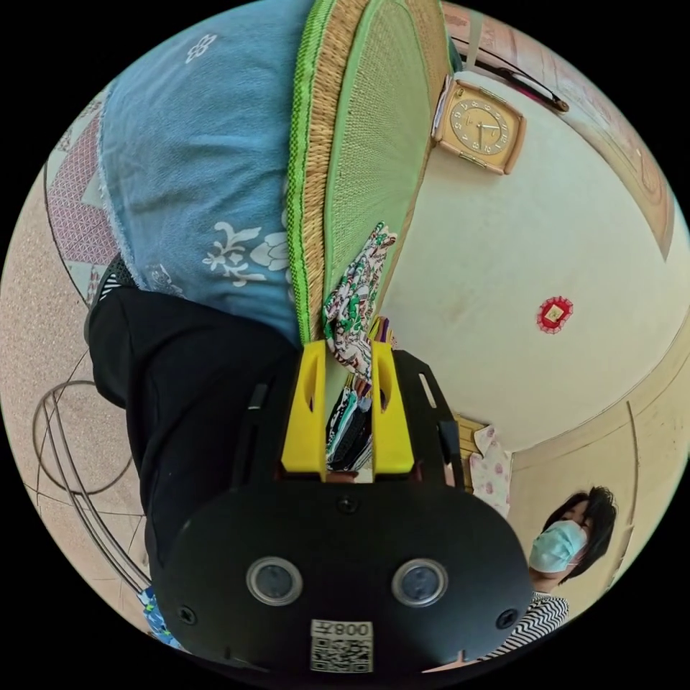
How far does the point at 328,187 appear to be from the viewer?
138mm

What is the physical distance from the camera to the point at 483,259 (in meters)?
1.041

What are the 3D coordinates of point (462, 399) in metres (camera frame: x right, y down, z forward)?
(1.311, 0.550, 2.072)

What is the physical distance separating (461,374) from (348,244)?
1.944 m

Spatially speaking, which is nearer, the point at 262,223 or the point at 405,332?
the point at 262,223

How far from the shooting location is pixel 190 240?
0.127 meters

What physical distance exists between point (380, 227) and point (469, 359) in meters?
1.637

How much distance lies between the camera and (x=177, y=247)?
5.34 inches

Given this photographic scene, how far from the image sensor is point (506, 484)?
5.634ft

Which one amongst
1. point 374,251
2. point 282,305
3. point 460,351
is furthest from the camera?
point 460,351

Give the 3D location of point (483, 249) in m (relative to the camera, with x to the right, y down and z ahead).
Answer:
(0.840, -0.636, 0.998)

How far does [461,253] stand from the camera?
1.083 m

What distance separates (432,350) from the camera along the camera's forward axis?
174.9cm

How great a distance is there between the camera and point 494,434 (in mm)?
2149

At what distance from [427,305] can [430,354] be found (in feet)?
1.756

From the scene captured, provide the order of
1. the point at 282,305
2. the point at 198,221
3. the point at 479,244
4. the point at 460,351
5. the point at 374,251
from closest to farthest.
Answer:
the point at 198,221 → the point at 282,305 → the point at 374,251 → the point at 479,244 → the point at 460,351

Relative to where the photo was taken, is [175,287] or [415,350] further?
[415,350]

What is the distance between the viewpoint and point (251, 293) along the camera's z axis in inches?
7.08

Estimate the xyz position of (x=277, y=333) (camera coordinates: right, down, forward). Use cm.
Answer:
(-8.2, -2.1, 22.7)

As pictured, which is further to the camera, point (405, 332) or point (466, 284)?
point (405, 332)

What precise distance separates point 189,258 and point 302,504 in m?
0.212

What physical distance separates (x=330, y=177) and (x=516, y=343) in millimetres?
1833

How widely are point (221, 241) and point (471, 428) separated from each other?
284.2 centimetres
